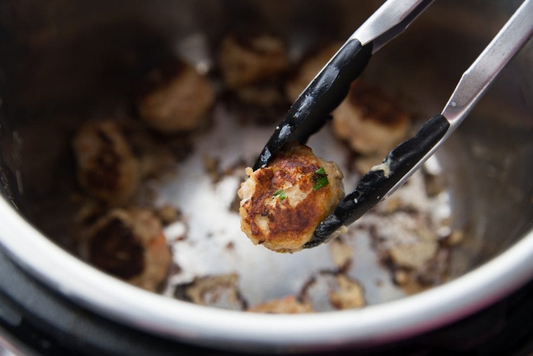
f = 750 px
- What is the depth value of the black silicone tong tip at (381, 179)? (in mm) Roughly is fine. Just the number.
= 282
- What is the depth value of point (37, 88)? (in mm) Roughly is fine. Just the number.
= 410
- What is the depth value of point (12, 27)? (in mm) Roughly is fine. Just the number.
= 384
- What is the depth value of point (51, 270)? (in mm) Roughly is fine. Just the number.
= 280
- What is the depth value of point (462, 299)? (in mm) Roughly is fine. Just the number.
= 273
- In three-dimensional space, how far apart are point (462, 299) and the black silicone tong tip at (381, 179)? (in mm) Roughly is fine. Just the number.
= 52
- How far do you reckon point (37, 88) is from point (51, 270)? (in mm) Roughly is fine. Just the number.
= 161
